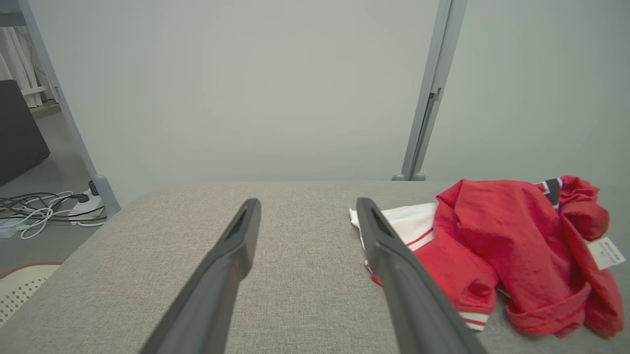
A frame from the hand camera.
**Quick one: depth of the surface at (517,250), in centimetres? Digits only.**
22.1

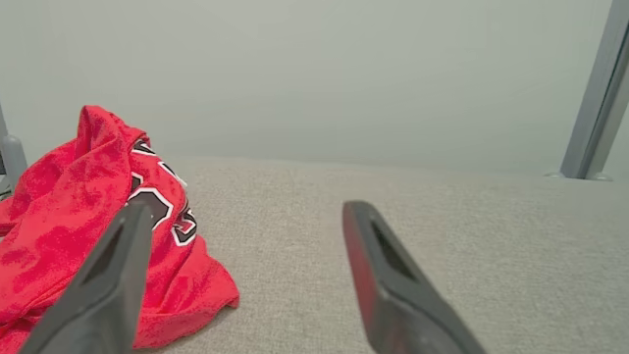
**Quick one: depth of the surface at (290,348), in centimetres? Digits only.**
27.8

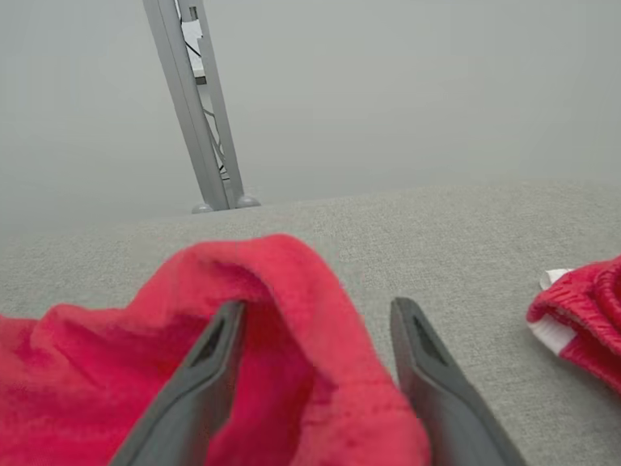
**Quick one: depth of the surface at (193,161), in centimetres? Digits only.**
62.6

